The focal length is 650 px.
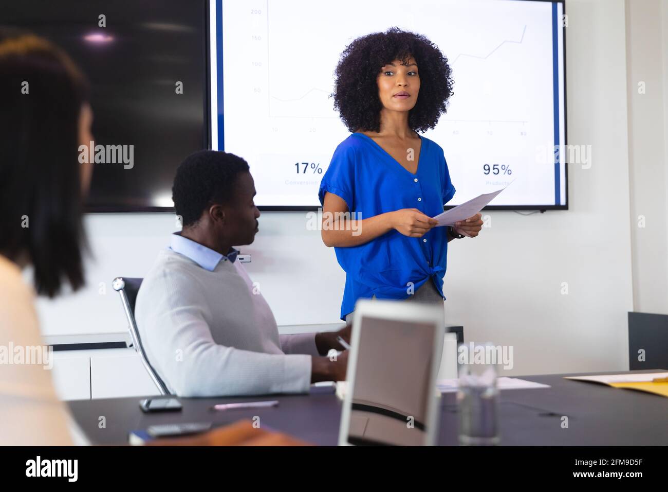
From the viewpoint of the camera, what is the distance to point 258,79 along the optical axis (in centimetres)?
298

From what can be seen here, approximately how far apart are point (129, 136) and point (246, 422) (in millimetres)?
2163

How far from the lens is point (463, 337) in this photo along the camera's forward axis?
3143mm

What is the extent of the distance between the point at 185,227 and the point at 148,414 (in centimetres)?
56

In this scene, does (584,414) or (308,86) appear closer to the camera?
(584,414)

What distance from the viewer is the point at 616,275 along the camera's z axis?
3.50 meters

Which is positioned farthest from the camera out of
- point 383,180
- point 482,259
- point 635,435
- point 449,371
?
point 482,259

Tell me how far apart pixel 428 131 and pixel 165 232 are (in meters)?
1.36

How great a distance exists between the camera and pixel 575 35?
3.47m

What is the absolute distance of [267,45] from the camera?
2.99 m

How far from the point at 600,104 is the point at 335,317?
1.84 metres

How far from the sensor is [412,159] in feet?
6.66

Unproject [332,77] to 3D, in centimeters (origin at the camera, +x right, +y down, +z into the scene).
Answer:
(-1, -80, 307)

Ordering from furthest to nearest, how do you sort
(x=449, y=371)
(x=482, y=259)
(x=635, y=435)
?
(x=482, y=259), (x=449, y=371), (x=635, y=435)

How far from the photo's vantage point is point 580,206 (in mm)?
3451

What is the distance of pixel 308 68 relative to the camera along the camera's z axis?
3.05m

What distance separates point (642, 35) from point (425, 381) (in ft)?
11.8

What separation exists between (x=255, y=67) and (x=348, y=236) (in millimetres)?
1393

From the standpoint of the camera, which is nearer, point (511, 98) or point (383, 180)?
point (383, 180)

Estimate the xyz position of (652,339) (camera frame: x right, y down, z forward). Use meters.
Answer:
(1.61, 0.47, 3.27)

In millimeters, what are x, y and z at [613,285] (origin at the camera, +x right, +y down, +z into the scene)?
(1511, 215, 3498)

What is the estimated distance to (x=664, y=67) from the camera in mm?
3621
